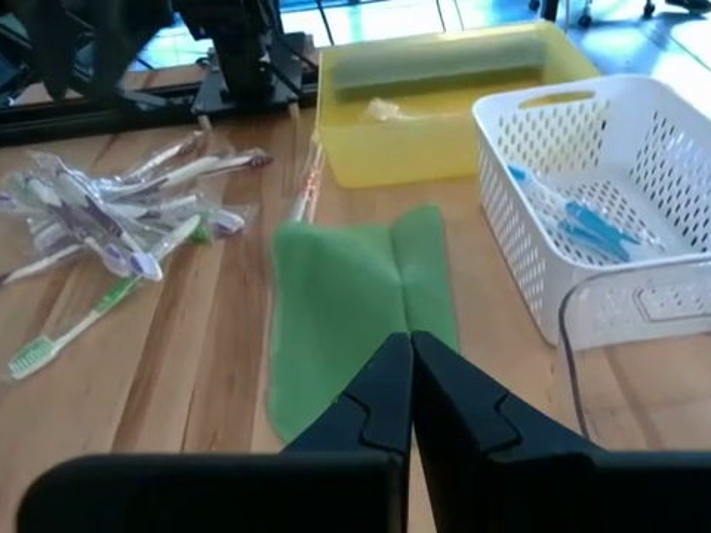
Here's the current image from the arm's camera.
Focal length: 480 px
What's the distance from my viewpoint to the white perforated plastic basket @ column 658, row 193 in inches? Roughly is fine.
About 14 inches.
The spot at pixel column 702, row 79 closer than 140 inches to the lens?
Yep.
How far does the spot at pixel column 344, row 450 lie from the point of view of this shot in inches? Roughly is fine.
About 2 inches.
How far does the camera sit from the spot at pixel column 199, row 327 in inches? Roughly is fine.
About 14 inches.
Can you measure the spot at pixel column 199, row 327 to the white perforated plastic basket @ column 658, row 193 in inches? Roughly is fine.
About 14 inches.
